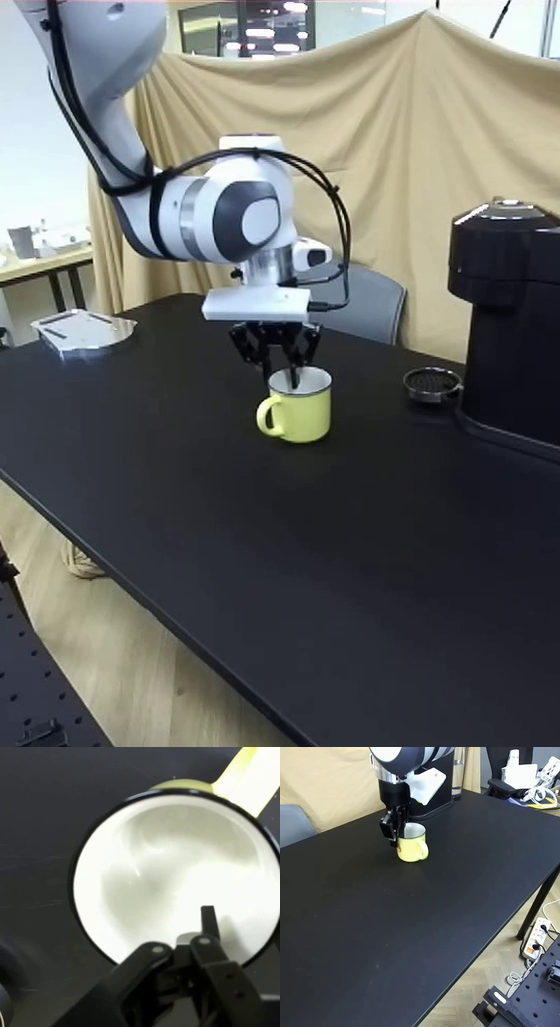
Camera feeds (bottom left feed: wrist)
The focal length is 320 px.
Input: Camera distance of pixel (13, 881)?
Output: Approximately 24.8 cm.
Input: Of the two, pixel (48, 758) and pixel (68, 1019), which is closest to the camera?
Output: Pixel (68, 1019).
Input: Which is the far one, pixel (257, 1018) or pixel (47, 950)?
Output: Pixel (47, 950).
